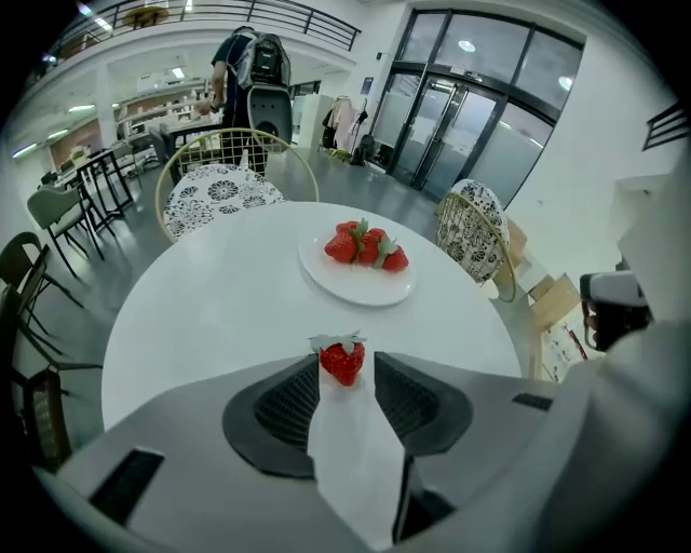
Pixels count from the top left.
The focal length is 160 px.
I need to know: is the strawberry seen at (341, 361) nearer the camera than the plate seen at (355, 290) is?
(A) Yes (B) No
(A)
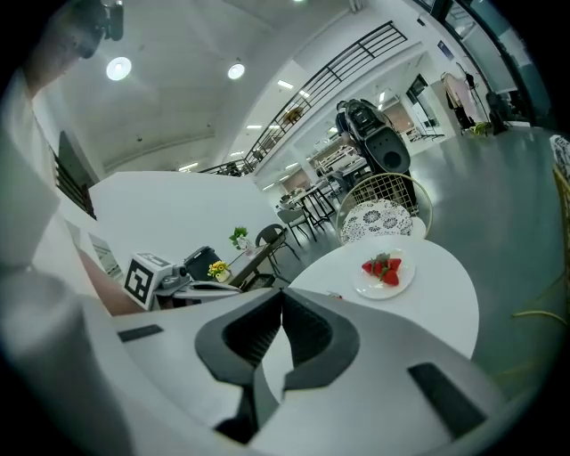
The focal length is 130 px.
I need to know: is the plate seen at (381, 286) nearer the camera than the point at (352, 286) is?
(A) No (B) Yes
(B)
